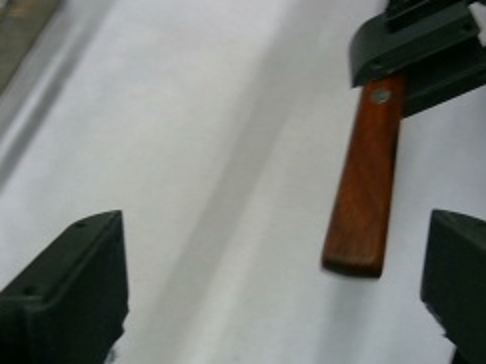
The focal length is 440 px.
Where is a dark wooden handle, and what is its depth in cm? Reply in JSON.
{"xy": [355, 241], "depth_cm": 11.7}
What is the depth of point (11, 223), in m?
0.202
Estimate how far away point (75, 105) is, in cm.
21.8
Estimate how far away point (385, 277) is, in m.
0.203
